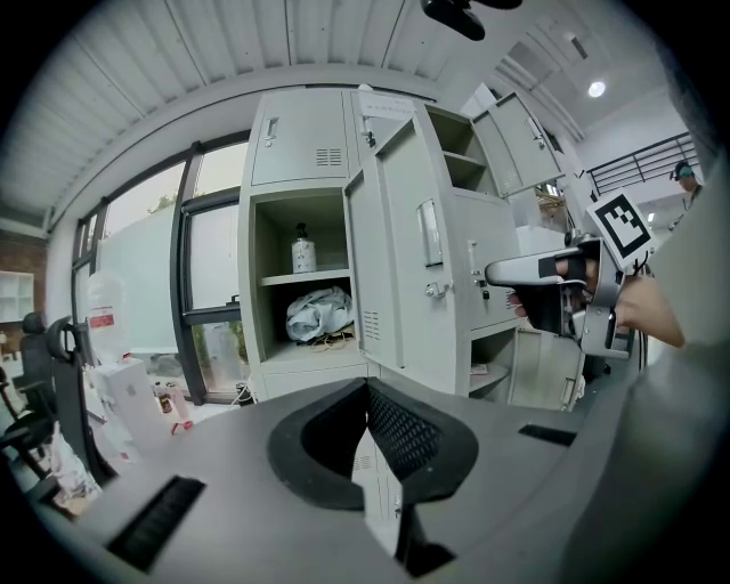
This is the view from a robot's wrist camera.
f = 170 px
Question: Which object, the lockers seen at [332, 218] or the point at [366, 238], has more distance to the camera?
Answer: The lockers seen at [332, 218] is further.

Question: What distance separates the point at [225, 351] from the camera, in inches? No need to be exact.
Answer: 42 in, roughly.

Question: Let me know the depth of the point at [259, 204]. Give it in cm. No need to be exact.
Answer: I'd estimate 40 cm.

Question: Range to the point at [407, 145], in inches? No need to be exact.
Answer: Roughly 9 in.

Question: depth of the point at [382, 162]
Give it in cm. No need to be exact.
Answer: Depth: 28 cm.

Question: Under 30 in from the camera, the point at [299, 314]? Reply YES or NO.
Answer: YES

